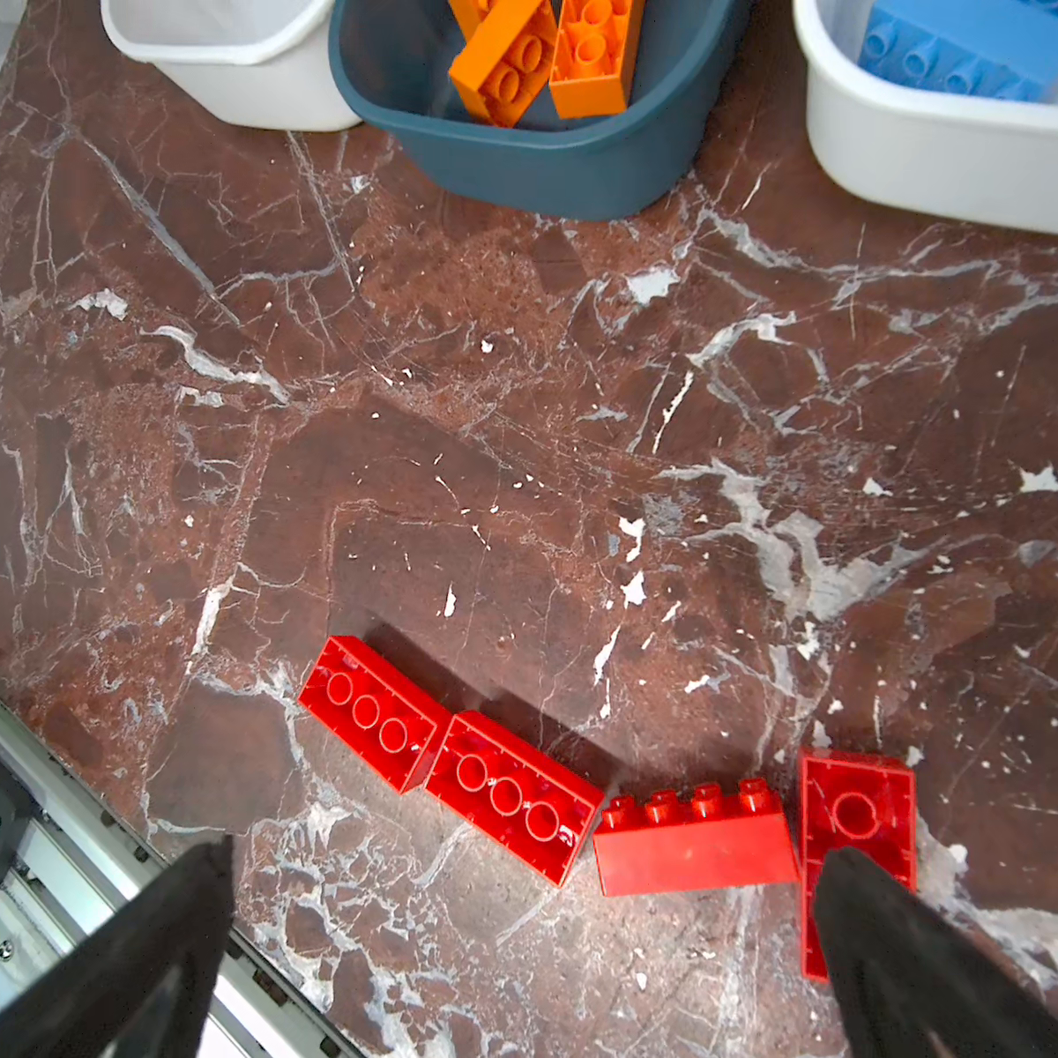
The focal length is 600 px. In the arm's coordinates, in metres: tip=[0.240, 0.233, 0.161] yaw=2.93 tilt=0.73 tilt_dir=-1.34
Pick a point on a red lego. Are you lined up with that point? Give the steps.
Red lego: pixel (704, 843)
Going straight down, the gripper lands at: (645, 736)
Error right in the image ≈ 0.022 m
Error up in the image ≈ -0.026 m
Image right, in the arm's axes = (cos(yaw), sin(yaw)) = (cos(2.93), sin(2.93)) = (-0.978, 0.210)
Image up, in the arm's axes = (-sin(yaw), cos(yaw)) = (-0.210, -0.978)
Move = error right · image right + error up · image up = 0.022 · (-0.978, 0.210) + (-0.026) · (-0.210, -0.978) = (-0.016, 0.030) m
Target = tip + move = (0.240, 0.233) + (-0.016, 0.030) = (0.224, 0.263) m
Length of the move = √((-0.016)² + 0.030²) = 0.034 m
Lined up (within 0.02 m)? 0.034 ≥ 0.02, so no
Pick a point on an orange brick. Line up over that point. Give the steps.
Orange brick: pixel (592, 75)
Going straight down, the gripper lands at: (645, 736)
Error right in the image ≈ -0.008 m
Error up in the image ≈ 0.261 m
Image right, in the arm's axes = (cos(yaw), sin(yaw)) = (cos(2.93), sin(2.93)) = (-0.978, 0.210)
Image up, in the arm's axes = (-sin(yaw), cos(yaw)) = (-0.210, -0.978)
Move = error right · image right + error up · image up = -0.008 · (-0.978, 0.210) + 0.261 · (-0.210, -0.978) = (-0.047, -0.257) m
Target = tip + move = (0.240, 0.233) + (-0.047, -0.257) = (0.193, -0.024) m
Length of the move = √((-0.047)² + (-0.257)²) = 0.261 m
Already lined up (within 0.02 m)? 0.261 ≥ 0.02, so no
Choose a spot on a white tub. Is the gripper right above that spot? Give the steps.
White tub: pixel (1033, 160)
Going straight down, the gripper lands at: (645, 736)
Error right in the image ≈ 0.126 m
Error up in the image ≈ 0.164 m
Image right, in the arm's axes = (cos(yaw), sin(yaw)) = (cos(2.93), sin(2.93)) = (-0.978, 0.210)
Image up, in the arm's axes = (-sin(yaw), cos(yaw)) = (-0.210, -0.978)
Move = error right · image right + error up · image up = 0.126 · (-0.978, 0.210) + 0.164 · (-0.210, -0.978) = (-0.158, -0.134) m
Target = tip + move = (0.240, 0.233) + (-0.158, -0.134) = (0.082, 0.099) m
Length of the move = √((-0.158)² + (-0.134)²) = 0.207 m
Lined up (within 0.02 m)? 0.207 ≥ 0.02, so no
